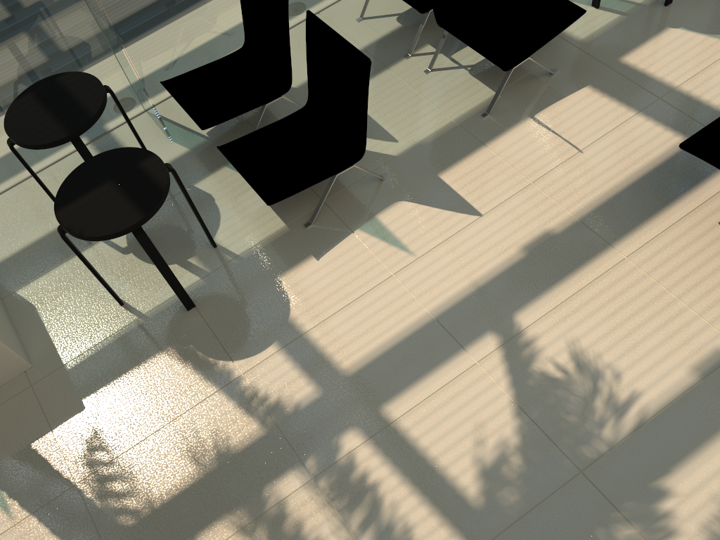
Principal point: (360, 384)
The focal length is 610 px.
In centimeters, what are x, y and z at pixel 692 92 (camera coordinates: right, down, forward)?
(227, -199, 419)

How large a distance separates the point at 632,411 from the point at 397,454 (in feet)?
4.13

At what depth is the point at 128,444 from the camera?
361 cm

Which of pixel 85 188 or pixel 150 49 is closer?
pixel 85 188

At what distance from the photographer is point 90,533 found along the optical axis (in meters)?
3.39

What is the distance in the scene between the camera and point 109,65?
181 inches

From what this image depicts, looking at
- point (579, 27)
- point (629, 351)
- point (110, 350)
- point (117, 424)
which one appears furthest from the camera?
point (579, 27)

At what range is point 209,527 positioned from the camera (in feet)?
10.8

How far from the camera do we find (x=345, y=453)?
3.37m

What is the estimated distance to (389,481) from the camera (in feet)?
10.7

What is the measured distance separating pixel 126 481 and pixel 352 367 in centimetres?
145

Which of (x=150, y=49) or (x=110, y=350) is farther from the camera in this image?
(x=150, y=49)

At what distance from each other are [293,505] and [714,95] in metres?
3.88

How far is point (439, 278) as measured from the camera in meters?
3.81

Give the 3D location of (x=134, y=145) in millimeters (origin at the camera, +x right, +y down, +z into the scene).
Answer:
(-1774, -1875, 4826)

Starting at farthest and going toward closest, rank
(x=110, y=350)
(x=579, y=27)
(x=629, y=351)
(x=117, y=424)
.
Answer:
1. (x=579, y=27)
2. (x=110, y=350)
3. (x=117, y=424)
4. (x=629, y=351)

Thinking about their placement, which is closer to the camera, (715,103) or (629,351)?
(629,351)

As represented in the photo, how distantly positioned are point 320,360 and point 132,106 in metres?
2.90

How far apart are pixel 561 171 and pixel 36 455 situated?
3.77 m

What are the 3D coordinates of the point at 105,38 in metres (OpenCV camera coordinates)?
(-1.84, -2.51, 4.45)

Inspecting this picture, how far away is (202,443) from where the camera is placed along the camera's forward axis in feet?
11.6

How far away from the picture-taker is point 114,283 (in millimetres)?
4200

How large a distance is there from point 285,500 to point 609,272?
7.56ft
